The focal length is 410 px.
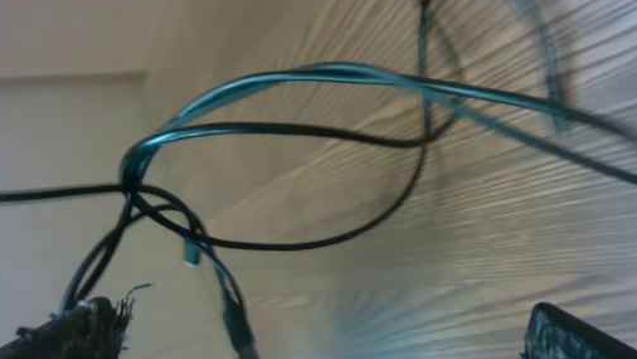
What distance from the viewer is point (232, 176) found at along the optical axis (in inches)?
26.35

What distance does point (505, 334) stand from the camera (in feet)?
1.023

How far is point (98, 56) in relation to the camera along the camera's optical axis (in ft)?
2.687

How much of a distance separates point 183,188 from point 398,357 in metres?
0.640

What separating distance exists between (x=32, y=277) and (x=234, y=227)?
412 millimetres

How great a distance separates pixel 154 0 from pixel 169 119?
25.1 centimetres

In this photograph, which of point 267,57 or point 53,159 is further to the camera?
point 53,159

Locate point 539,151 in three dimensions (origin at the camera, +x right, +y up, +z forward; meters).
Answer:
(0.141, 0.018, 0.255)

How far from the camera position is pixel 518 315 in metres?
0.298

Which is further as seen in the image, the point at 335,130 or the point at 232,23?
the point at 232,23

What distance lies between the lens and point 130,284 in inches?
33.99

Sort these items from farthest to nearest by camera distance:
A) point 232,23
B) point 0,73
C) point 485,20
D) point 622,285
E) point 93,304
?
point 0,73 → point 232,23 → point 485,20 → point 622,285 → point 93,304

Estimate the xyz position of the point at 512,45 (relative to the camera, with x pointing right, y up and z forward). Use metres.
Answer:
(0.123, 0.084, 0.251)

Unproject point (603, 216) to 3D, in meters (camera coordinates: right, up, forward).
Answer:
(0.167, -0.021, 0.234)

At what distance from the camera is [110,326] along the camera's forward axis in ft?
0.306

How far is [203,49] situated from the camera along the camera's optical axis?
2.097 feet

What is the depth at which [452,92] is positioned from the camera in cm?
29.2

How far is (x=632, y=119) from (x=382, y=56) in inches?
7.42

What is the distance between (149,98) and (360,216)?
740mm

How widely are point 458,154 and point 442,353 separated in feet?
0.628

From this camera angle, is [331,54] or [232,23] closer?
[331,54]

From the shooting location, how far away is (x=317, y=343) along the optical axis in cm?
57.2

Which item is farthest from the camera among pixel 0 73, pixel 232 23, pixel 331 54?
pixel 0 73
